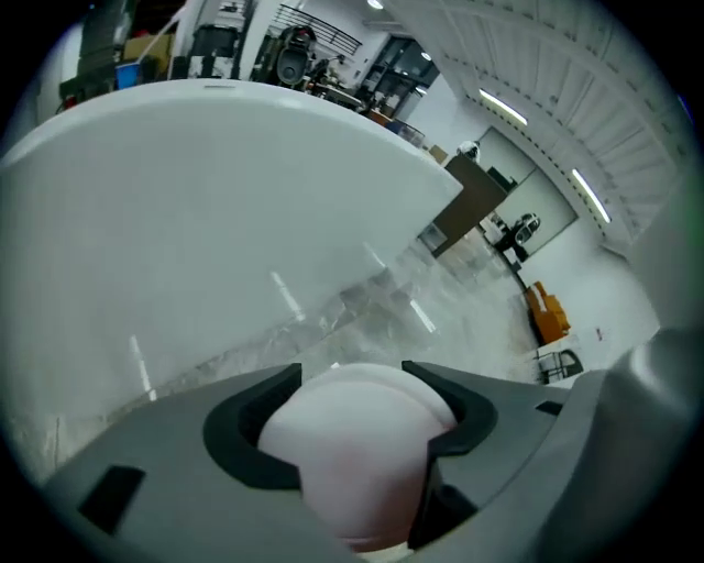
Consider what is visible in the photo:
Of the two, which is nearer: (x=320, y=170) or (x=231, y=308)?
(x=320, y=170)

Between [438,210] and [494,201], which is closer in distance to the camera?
[438,210]

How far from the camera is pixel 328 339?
578 mm

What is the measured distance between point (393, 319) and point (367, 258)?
36.0cm

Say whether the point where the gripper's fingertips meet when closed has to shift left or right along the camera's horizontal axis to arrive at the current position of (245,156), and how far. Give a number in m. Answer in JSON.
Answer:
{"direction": "left", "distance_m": 0.087}

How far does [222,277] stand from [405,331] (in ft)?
2.46

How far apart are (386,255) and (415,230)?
155 millimetres

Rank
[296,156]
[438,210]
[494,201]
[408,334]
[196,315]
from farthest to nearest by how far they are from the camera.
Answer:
[494,201], [408,334], [438,210], [196,315], [296,156]

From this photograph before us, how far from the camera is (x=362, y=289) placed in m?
0.78

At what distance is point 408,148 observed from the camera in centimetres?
19.9

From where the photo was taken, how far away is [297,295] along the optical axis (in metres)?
0.42

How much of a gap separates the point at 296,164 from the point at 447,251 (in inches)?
70.25

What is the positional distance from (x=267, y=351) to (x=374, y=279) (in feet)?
1.92

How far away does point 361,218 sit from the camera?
292 millimetres

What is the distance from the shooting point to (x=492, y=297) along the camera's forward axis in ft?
5.25

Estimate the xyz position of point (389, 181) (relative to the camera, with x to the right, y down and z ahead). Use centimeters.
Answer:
(6.4, -16.4, 24.0)

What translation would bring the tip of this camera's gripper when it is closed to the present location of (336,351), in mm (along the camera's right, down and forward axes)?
(-58, 190, 456)

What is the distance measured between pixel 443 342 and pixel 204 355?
3.427ft

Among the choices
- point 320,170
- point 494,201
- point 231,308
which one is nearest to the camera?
point 320,170

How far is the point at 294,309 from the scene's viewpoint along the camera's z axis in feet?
1.66

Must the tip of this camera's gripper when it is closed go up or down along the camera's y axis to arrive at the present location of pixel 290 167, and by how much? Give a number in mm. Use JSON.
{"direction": "up", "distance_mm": 159}

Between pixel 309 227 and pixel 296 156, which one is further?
pixel 309 227

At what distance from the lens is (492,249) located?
324.4 cm

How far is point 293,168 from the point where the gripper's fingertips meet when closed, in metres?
0.17

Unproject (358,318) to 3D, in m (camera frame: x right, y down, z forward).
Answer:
(0.033, 0.146, 0.681)

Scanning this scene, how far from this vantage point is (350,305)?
0.70m

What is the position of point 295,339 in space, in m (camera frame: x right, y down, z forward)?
(-0.184, 0.188, 0.528)
